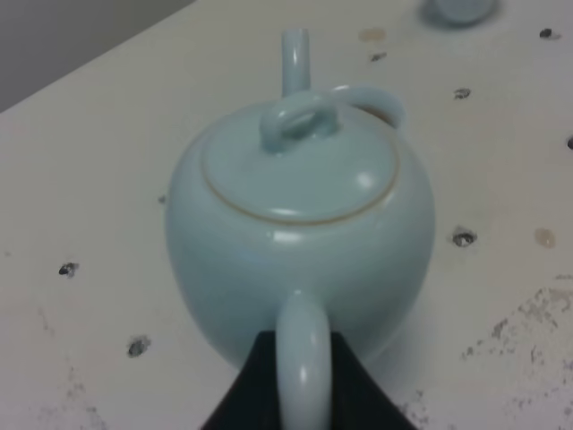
The point at column 26, row 114 — depth?
The point at column 26, row 114 sits about 42.5 cm away.

Roughly how far is the point at column 504, row 306 from the blue porcelain teapot @ column 301, row 215 in the actual scene?
Just about 15.1 cm.

I'd like to know which is nearer the camera: the blue porcelain teapot @ column 301, row 215 or the point at column 504, row 306.
The blue porcelain teapot @ column 301, row 215 is closest.

Along the viewing direction, how far away is the point at column 211, row 119?
37.0 cm.

Need depth of the point at column 353, row 199 from the camera.
Around 12.7 cm.

how far away is the point at column 319, row 236 from the camera in this shot
That's 12.2 cm.

